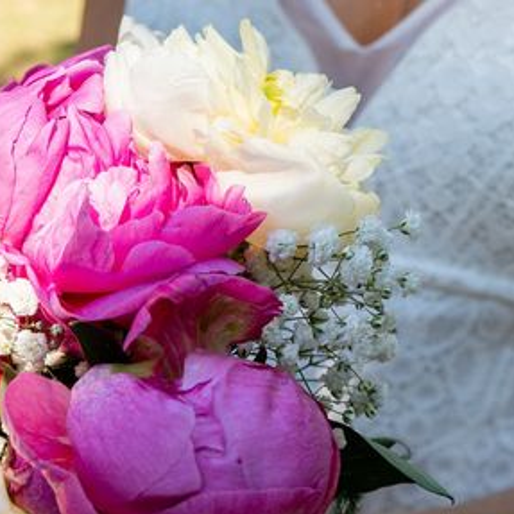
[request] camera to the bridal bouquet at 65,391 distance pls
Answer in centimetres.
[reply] Somewhere near 59.5 cm.
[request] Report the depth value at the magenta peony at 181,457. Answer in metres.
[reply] 0.554 m, roughly.
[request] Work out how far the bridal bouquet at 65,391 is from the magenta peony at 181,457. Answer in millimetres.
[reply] Looks like 58 mm.
